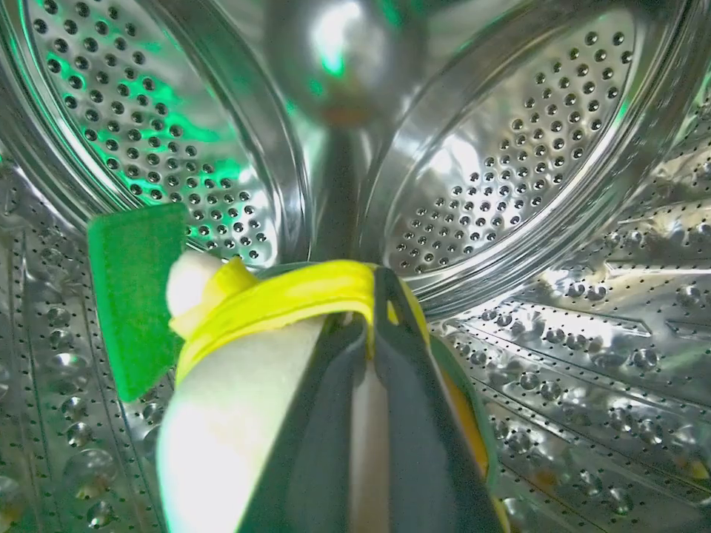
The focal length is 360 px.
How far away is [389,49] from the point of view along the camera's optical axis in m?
0.266

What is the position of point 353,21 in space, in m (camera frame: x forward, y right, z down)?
(0.255, -0.002, -0.178)

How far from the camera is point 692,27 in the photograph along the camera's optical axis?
0.224m

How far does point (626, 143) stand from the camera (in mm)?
263

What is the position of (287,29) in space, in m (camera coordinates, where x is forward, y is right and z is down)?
(0.262, -0.050, -0.175)

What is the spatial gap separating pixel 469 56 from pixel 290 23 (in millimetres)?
138

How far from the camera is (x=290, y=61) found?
276mm

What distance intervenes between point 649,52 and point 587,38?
0.047 meters

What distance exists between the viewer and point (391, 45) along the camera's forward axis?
26.5 cm

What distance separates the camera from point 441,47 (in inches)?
10.55

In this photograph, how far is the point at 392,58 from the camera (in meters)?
0.270

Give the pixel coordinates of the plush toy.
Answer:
[255,312]

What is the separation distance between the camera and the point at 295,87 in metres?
0.287
